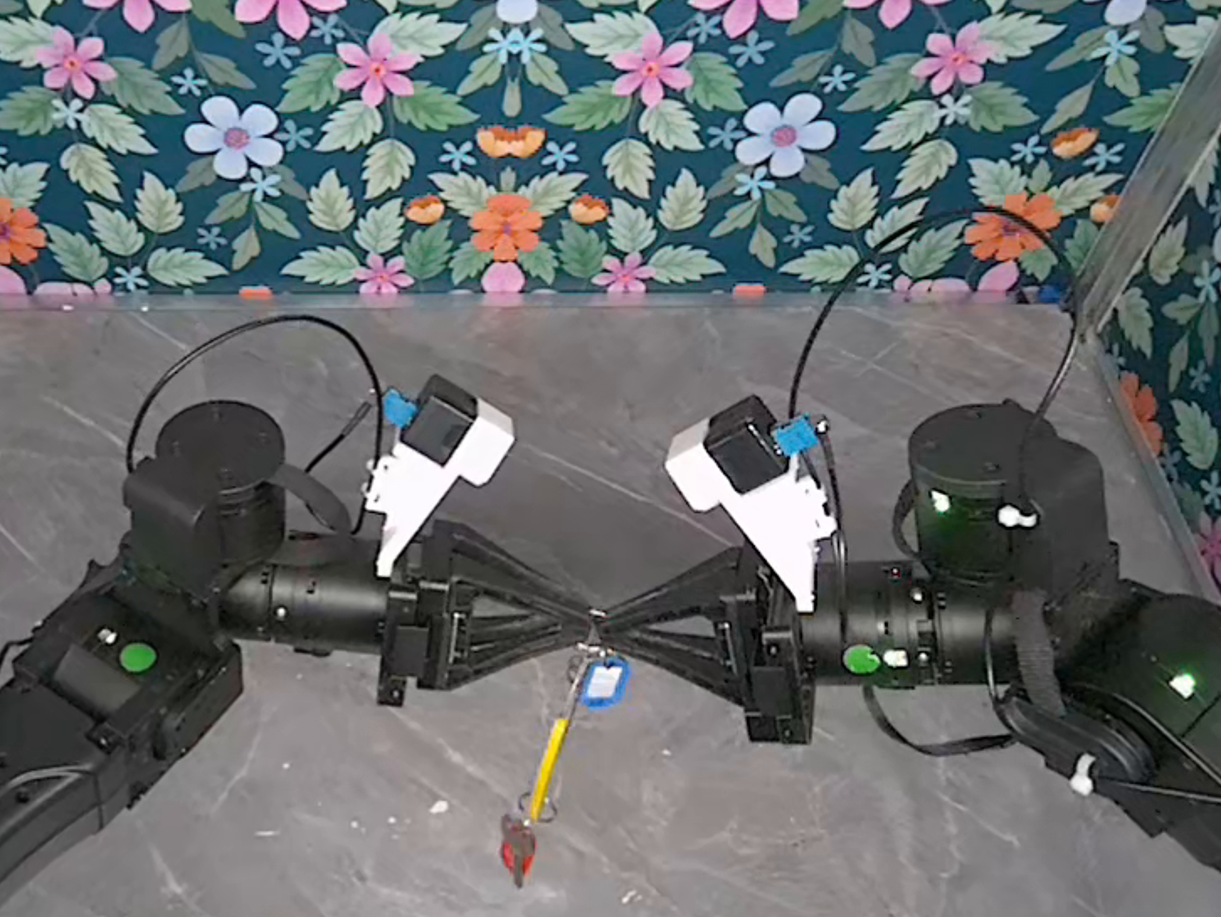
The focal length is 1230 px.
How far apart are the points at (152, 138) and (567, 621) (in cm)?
70.3
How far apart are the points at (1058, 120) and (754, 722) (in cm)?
80.2
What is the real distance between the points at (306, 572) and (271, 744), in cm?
40.4
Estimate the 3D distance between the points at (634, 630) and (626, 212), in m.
0.656
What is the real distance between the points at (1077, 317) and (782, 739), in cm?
88.6
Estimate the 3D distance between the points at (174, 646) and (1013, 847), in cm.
65.8
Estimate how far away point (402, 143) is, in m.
1.132
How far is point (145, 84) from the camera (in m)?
1.078
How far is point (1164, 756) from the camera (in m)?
0.464
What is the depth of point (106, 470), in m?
1.105
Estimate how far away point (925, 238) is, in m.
1.214
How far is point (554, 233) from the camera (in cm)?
120.9
